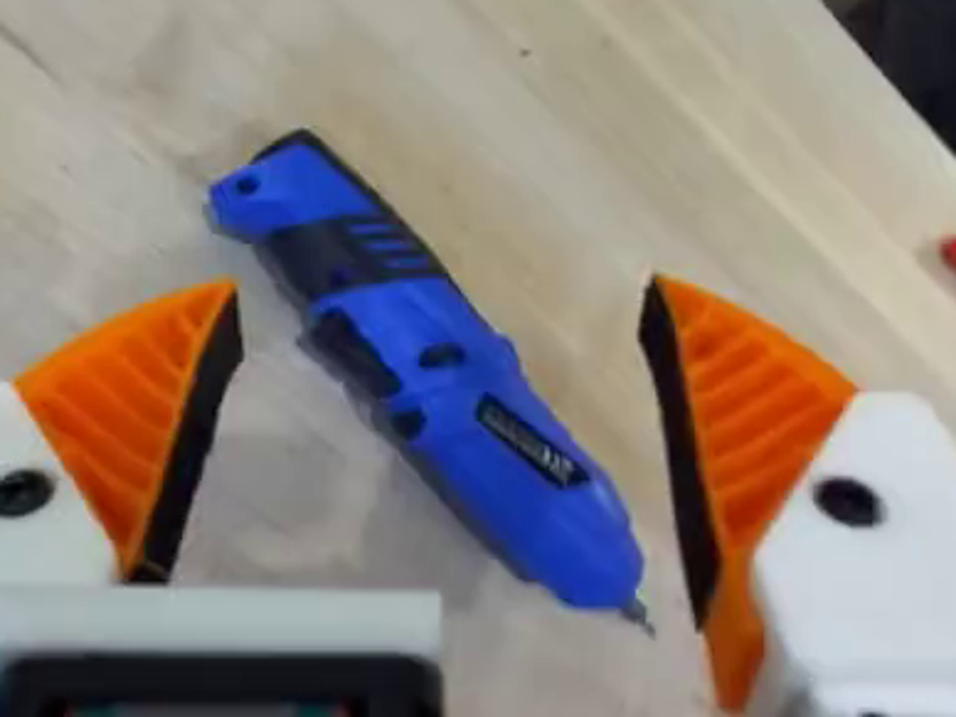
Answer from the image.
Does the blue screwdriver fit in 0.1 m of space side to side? yes
